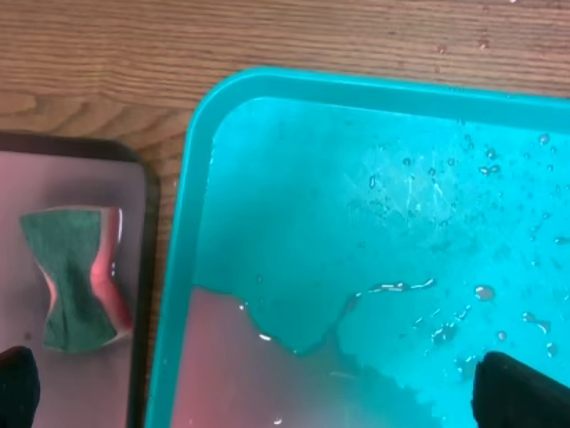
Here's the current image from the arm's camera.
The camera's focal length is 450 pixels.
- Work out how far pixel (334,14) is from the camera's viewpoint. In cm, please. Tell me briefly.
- The z-distance from the camera to pixel (334,14) is 28.5 centimetres.
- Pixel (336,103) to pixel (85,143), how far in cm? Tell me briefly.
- The real-world distance between pixel (336,103) and pixel (85,143) is approximately 16.8 centimetres.
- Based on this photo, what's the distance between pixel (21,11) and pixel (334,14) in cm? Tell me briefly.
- A straight line from pixel (21,11) to pixel (334,14) would be 21.6 centimetres long.
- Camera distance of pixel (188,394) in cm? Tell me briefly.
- The camera is separated from pixel (188,394) by 29.1 centimetres.
